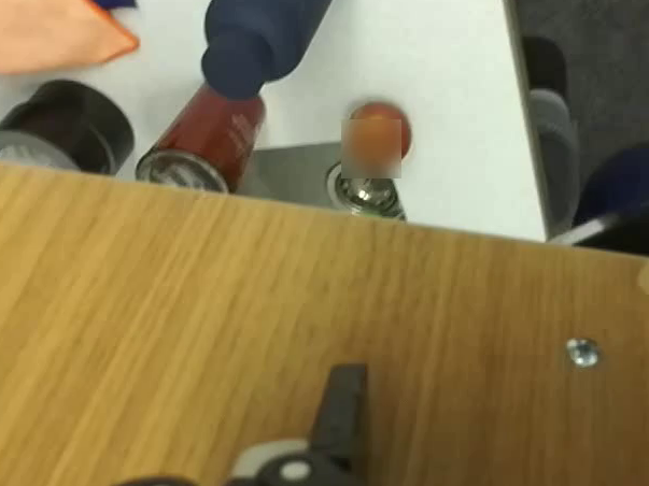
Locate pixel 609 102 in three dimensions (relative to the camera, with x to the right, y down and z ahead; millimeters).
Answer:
(646, -320, 1751)

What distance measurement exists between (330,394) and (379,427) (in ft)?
0.08

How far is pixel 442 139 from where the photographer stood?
2.670 feet

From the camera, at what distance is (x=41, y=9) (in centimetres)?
79.5

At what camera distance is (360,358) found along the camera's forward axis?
0.17m

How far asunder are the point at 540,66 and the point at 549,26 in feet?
0.38

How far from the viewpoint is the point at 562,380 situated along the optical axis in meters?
0.17

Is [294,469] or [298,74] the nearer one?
[294,469]

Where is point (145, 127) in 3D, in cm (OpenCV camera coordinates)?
(-19.4, -12.6, 91.3)

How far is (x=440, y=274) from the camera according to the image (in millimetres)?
187

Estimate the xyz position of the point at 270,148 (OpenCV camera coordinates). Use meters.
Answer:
(-0.057, -0.103, 0.898)

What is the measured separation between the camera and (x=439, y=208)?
87.7 centimetres

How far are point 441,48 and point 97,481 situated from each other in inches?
25.67

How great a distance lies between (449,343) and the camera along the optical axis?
6.85 inches

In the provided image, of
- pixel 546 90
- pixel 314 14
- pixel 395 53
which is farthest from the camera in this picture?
pixel 546 90

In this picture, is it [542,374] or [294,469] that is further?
[542,374]

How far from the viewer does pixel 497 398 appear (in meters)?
0.16

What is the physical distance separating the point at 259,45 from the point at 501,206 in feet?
1.29

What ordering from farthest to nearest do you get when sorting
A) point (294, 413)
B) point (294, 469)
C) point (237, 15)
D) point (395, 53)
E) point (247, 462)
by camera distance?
point (395, 53) > point (237, 15) > point (294, 413) > point (247, 462) > point (294, 469)

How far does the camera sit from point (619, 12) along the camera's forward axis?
1611 mm

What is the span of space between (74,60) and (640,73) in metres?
1.27

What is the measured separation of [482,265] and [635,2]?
1.60m

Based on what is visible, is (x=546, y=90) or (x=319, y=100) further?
(x=546, y=90)
